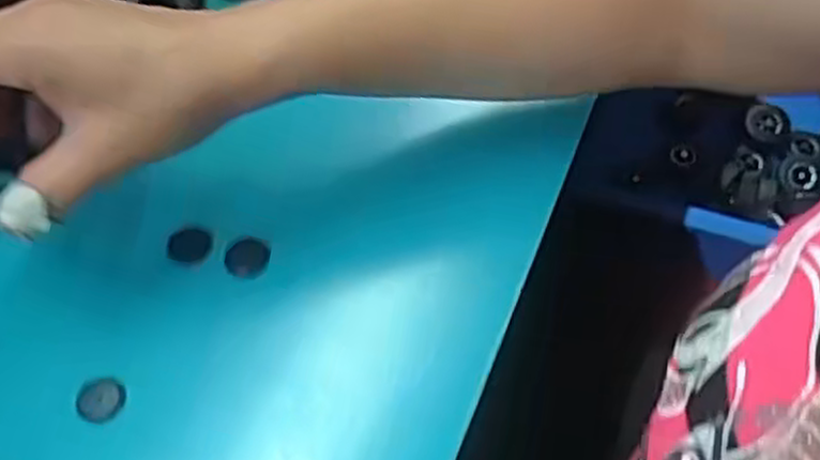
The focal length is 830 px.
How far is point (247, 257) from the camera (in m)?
0.390
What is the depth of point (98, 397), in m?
0.362
